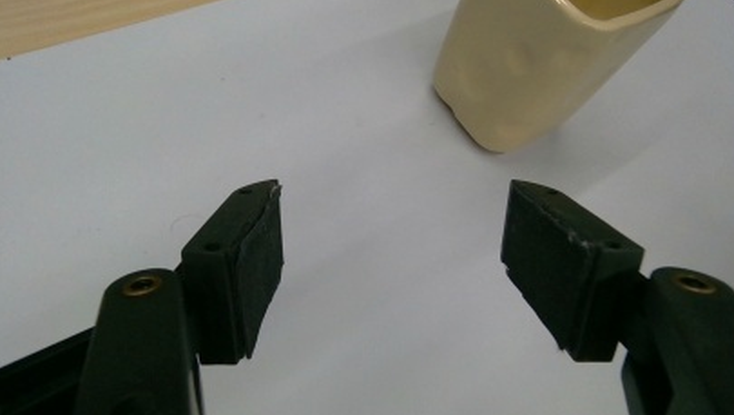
Relative to the camera, the point at (x=432, y=174) sits at a depth of 0.258 m.
The Euclidean distance from the point at (x=71, y=42) to the point at (x=586, y=270) measures 0.328 m.
The actual distance between the point at (x=379, y=310) and the point at (x=432, y=174) is close to 0.096 m.
The point at (x=379, y=310) lies at roughly 0.217 m from the camera.
The point at (x=573, y=87) lies at a distance from the point at (x=597, y=321) of about 0.170 m.
From the viewpoint of this photo, the point at (x=586, y=270) is 0.074 m away.
